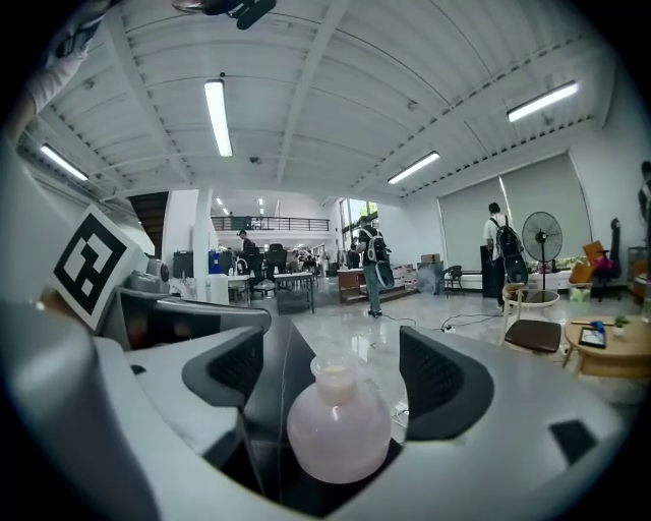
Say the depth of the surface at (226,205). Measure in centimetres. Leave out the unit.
499.9

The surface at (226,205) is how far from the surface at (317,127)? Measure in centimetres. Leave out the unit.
457.2

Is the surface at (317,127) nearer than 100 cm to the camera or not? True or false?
false

